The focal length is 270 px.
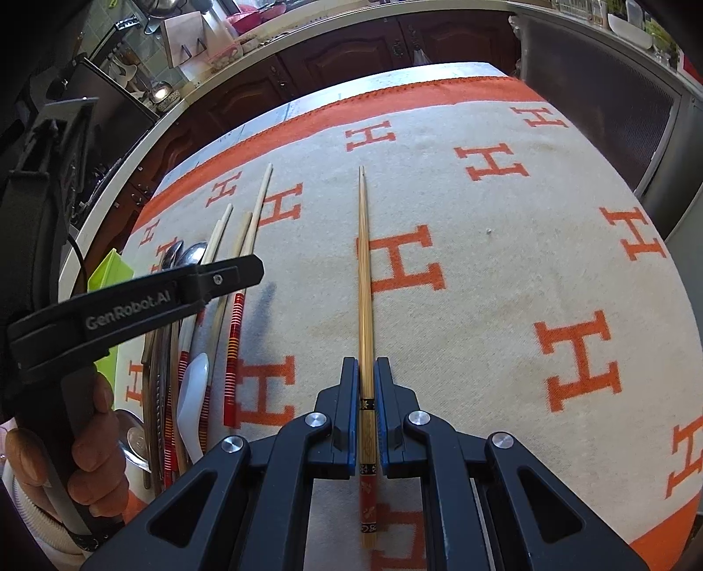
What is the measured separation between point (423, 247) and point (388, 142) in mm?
124

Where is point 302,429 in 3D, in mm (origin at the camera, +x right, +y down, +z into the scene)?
(-18, 37, 70)

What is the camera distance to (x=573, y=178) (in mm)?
142

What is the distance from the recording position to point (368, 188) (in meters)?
0.19

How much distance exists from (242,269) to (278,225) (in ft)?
0.21

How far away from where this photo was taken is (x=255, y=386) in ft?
0.49

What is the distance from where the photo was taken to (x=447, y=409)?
0.377 ft

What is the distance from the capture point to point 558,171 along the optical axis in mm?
148

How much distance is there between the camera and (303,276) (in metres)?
0.17

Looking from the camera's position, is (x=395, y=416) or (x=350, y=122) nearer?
(x=395, y=416)

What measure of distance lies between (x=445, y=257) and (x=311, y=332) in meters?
0.09

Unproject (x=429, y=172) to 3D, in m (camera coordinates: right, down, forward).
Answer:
(0.049, -0.096, 0.180)

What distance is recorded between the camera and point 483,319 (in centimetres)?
12.7

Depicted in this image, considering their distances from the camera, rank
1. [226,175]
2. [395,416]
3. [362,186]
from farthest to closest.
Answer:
[226,175]
[362,186]
[395,416]

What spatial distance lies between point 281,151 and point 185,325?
210mm

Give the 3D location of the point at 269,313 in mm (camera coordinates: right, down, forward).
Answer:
(-61, 8, 168)

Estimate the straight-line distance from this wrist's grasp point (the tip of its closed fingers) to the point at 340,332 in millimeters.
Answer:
30

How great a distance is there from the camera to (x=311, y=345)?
0.492 ft

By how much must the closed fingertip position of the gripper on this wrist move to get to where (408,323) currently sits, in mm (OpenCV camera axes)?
(22, -25, 9)

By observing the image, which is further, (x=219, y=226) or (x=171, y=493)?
(x=219, y=226)

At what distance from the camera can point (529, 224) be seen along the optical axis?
0.14 meters

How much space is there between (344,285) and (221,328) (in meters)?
0.10

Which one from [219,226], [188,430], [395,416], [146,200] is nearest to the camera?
[395,416]

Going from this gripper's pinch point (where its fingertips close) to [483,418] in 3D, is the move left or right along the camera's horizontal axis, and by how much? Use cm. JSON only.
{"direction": "right", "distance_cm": 5.5}

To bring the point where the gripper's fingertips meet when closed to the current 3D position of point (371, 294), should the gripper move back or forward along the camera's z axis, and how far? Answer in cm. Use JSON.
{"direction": "forward", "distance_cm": 2.3}

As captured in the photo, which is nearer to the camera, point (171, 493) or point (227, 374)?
point (171, 493)

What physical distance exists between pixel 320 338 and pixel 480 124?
0.23m
